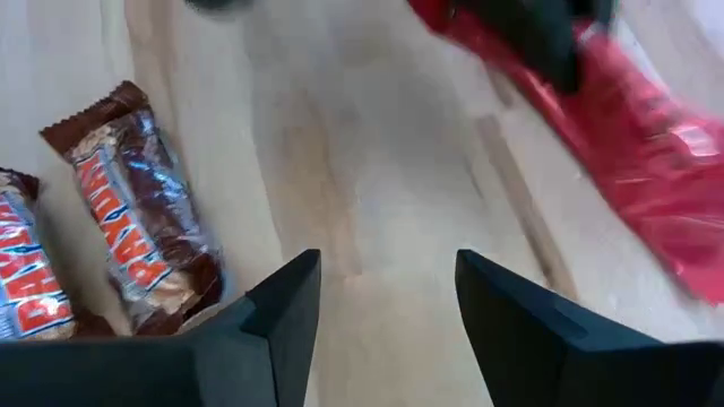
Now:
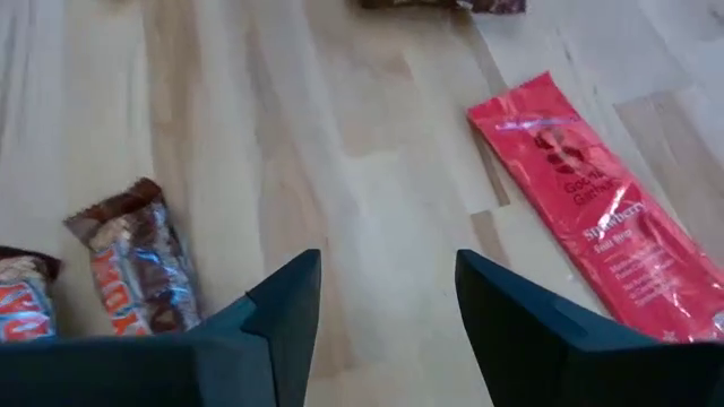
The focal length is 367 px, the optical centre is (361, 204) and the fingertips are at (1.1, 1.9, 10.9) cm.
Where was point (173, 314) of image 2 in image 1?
[168, 218]
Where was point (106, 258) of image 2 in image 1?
[91, 165]
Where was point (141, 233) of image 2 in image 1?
[128, 139]
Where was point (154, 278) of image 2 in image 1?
[145, 183]
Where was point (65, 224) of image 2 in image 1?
[41, 135]
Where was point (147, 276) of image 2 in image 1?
[137, 181]
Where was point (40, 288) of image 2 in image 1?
[17, 201]
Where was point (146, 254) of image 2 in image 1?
[135, 163]
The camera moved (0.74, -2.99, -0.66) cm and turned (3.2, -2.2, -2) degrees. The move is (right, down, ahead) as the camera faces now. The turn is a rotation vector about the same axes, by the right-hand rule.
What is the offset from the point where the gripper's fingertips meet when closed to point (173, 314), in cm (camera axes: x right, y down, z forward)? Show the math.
Match in image 1: (168, 218)
Lens distortion: small
Without the rotation = (168, 218) rotated by (-3.2, 2.2, 2) degrees = (184, 232)
Disparity in y = 232 - 314 = -82 px
Pixels from centre = 232 - 204 = 28 px
Depth = (focal length * move down - pixels from centre * move ahead) / disparity = (367 * (-2.99) - 28 * (-0.66)) / (-82) = (-1097.33 - (-18.48)) / (-82) = -1078.85 / (-82) = 13.2 cm
Right of the camera = (x - centre x) * depth / focal length = (173 - 361) * 13.2 / 367 = -6.8 cm
Down from the camera = (y - centre y) * depth / focal length = (314 - 204) * 13.2 / 367 = 4.0 cm
From the fingertips = (right, down, depth) - fingertips = (-6.8, 4.0, 13.2) - (1.1, 1.9, 10.9) = (-7.9, 2.1, 2.3) cm
Would closing now pinch that exact spot? no
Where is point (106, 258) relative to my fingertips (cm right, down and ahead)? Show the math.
Match in image 1: (91, 165)
Lens distortion: small
Without the rotation = (91, 165) rotated by (-3.2, 2.2, 2) degrees = (114, 178)
Disparity in y = 178 - 258 = -80 px
Pixels from centre = 178 - 204 = -26 px
Depth = (focal length * move down - pixels from centre * move ahead) / disparity = (367 * (-2.99) - (-26) * (-0.66)) / (-80) = (-1097.33 - 17.16) / (-80) = -1114.49 / (-80) = 13.9 cm
Right of the camera = (x - centre x) * depth / focal length = (106 - 361) * 13.9 / 367 = -9.7 cm
Down from the camera = (y - centre y) * depth / focal length = (258 - 204) * 13.9 / 367 = 2.0 cm
From the fingertips = (right, down, depth) - fingertips = (-9.7, 2.0, 13.9) - (1.1, 1.9, 10.9) = (-10.8, 0.1, 3.0) cm
Would closing now pinch that exact spot? no
